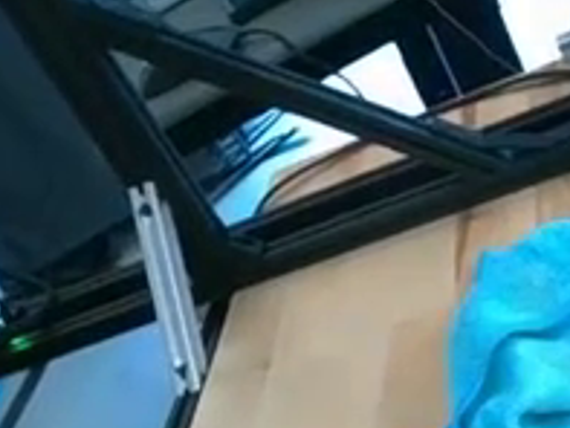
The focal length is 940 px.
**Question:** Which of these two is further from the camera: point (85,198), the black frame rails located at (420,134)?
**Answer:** point (85,198)

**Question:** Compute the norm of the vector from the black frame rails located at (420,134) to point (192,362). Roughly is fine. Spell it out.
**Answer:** twenty-two centimetres

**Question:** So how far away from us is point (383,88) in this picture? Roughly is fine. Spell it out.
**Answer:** one hundred four centimetres

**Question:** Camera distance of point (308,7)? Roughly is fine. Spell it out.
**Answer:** one hundred five centimetres

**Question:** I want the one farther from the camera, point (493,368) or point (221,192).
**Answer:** point (221,192)

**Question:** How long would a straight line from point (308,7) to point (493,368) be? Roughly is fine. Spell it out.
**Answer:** sixty-eight centimetres

